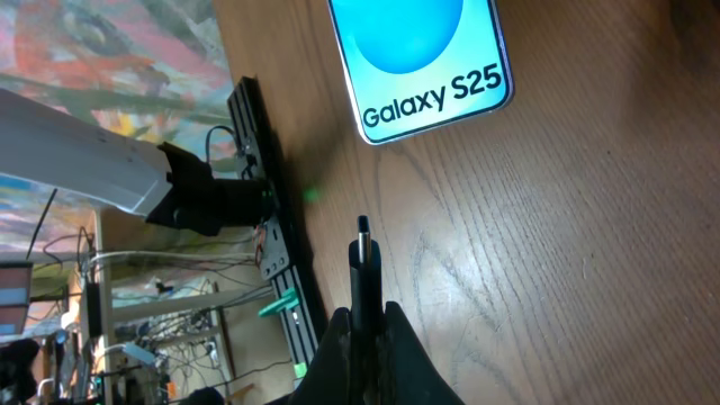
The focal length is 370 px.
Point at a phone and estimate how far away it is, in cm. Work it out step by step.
Pixel: (425, 63)
Edges: (345, 74), (503, 38)
Span in the image = √((503 − 345)² + (74 − 38)²) = 162 px
Actual span ≈ 7.0 cm
Distance from the camera = focal length × actual span ÷ span in the image = 370 × 7.0 ÷ 162 = 16.0 cm
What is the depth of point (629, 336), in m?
0.225
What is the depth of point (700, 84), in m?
0.204
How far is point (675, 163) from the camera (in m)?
0.211
